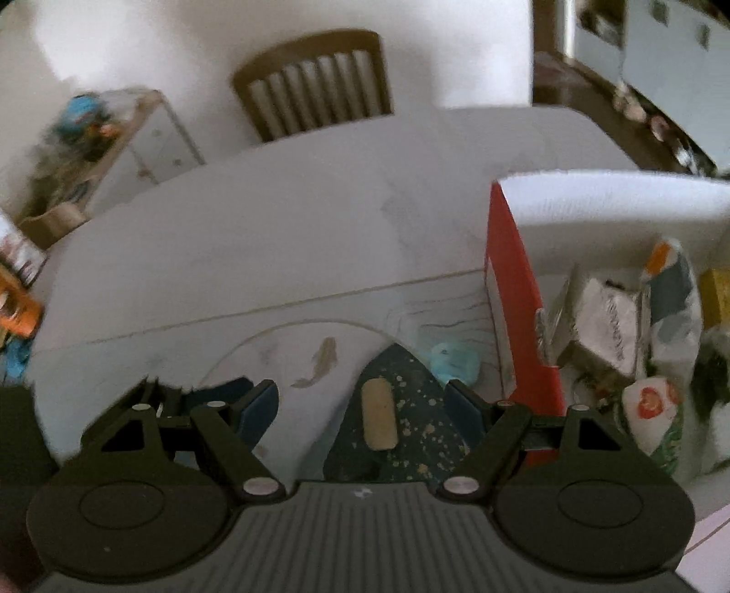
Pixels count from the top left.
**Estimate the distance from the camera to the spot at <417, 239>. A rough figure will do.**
31 cm

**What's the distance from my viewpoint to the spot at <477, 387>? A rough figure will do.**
23 cm

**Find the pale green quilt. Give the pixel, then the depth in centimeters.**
There isn't a pale green quilt in this view.

